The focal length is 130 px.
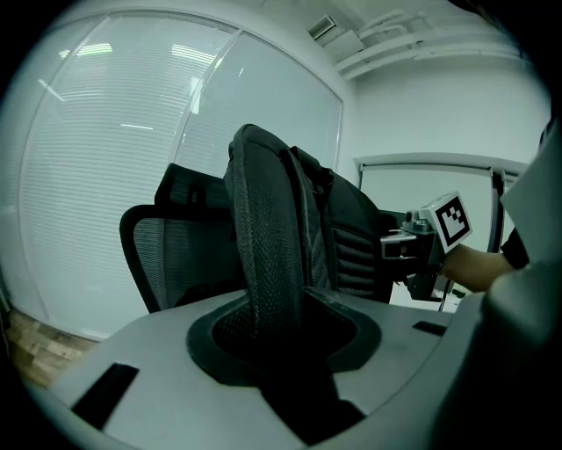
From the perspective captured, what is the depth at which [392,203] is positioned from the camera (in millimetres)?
1149

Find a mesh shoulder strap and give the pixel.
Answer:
(263, 255)

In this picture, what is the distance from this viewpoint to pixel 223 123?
61.0 cm

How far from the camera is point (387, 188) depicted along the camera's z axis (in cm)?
119.4

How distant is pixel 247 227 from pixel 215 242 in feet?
1.83

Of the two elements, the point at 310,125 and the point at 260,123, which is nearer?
the point at 260,123

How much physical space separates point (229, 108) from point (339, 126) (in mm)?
1158

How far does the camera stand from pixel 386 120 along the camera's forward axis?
102.1 centimetres

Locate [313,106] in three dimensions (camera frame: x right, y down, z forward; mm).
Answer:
(293, -1053, 943)

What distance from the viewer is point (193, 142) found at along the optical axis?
1.813 feet

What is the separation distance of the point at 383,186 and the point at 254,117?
4.679 ft

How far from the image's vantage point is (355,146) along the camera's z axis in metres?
1.30

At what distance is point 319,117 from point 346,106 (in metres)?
0.64

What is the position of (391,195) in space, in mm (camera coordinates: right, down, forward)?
(1173, -305, 1165)

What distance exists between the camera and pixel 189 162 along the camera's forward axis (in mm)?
564

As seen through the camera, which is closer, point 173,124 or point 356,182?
point 173,124

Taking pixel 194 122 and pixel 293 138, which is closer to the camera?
pixel 194 122

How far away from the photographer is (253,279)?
0.08m
